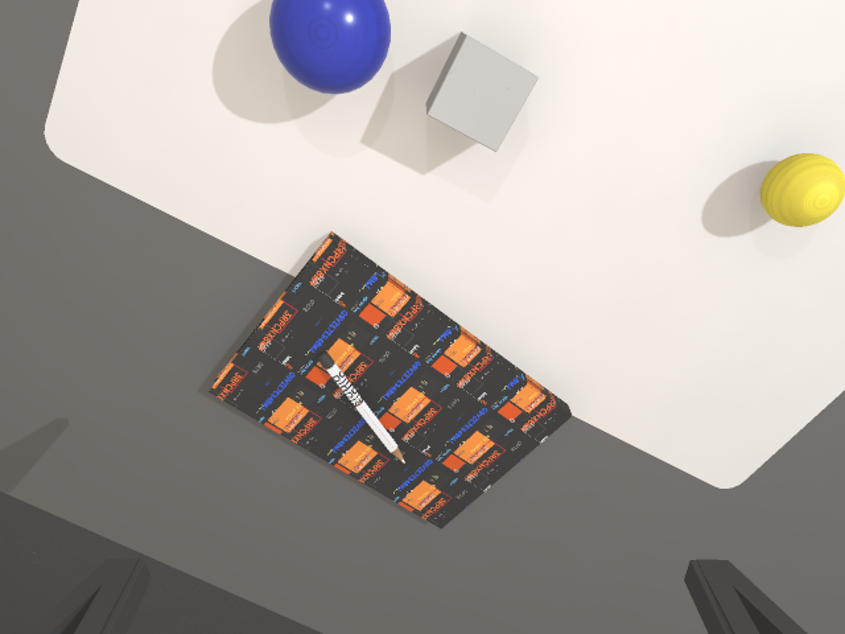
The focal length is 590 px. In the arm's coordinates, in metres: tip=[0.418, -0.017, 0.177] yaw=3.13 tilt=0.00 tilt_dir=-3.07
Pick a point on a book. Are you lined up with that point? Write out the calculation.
Book: at (400, 377)
Where the gripper would land: (418, 162)
Error right in the image ≈ -0.011 m
Error up in the image ≈ -0.138 m
Image right, in the arm's axes = (cos(yaw), sin(yaw)) = (cos(3.13), sin(3.13)) = (-1.000, 0.012)
Image up, in the arm's axes = (-sin(yaw), cos(yaw)) = (-0.012, -1.000)
Move = error right · image right + error up · image up = -0.011 · (-1.000, 0.012) + (-0.138) · (-0.012, -1.000) = (0.013, 0.138) m
New position = tip + move = (0.418, -0.017) + (0.013, 0.138) = (0.431, 0.121) m
Distance to move = √(0.013² + 0.138²) = 0.139 m
Lined up (within 0.02 m)? 0.139 ≥ 0.02, so no
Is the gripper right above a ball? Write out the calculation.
Ball: at (330, 41)
Where the gripper would land: (418, 162)
Error right in the image ≈ -0.038 m
Error up in the image ≈ 0.065 m
Image right, in the arm's axes = (cos(yaw), sin(yaw)) = (cos(3.13), sin(3.13)) = (-1.000, 0.012)
Image up, in the arm's axes = (-sin(yaw), cos(yaw)) = (-0.012, -1.000)
Move = error right · image right + error up · image up = -0.038 · (-1.000, 0.012) + 0.065 · (-0.012, -1.000) = (0.037, -0.065) m
New position = tip + move = (0.418, -0.017) + (0.037, -0.065) = (0.455, -0.082) m
Distance to move = √(0.037² + (-0.065)²) = 0.075 m
Lined up (within 0.02 m)? 0.075 ≥ 0.02, so no
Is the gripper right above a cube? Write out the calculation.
Cube: at (479, 93)
Where the gripper would land: (418, 162)
Error right in the image ≈ 0.030 m
Error up in the image ≈ 0.042 m
Image right, in the arm's axes = (cos(yaw), sin(yaw)) = (cos(3.13), sin(3.13)) = (-1.000, 0.012)
Image up, in the arm's axes = (-sin(yaw), cos(yaw)) = (-0.012, -1.000)
Move = error right · image right + error up · image up = 0.030 · (-1.000, 0.012) + 0.042 · (-0.012, -1.000) = (-0.031, -0.042) m
New position = tip + move = (0.418, -0.017) + (-0.031, -0.042) = (0.387, -0.059) m
Distance to move = √((-0.031)² + (-0.042)²) = 0.052 m
Lined up (within 0.02 m)? 0.052 ≥ 0.02, so no
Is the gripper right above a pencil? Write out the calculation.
Pencil: at (358, 403)
Where the gripper would land: (418, 162)
Error right in the image ≈ -0.039 m
Error up in the image ≈ -0.153 m
Image right, in the arm's axes = (cos(yaw), sin(yaw)) = (cos(3.13), sin(3.13)) = (-1.000, 0.012)
Image up, in the arm's axes = (-sin(yaw), cos(yaw)) = (-0.012, -1.000)
Move = error right · image right + error up · image up = -0.039 · (-1.000, 0.012) + (-0.153) · (-0.012, -1.000) = (0.041, 0.153) m
New position = tip + move = (0.418, -0.017) + (0.041, 0.153) = (0.459, 0.136) m
Distance to move = √(0.041² + 0.153²) = 0.158 m
Lined up (within 0.02 m)? 0.158 ≥ 0.02, so no
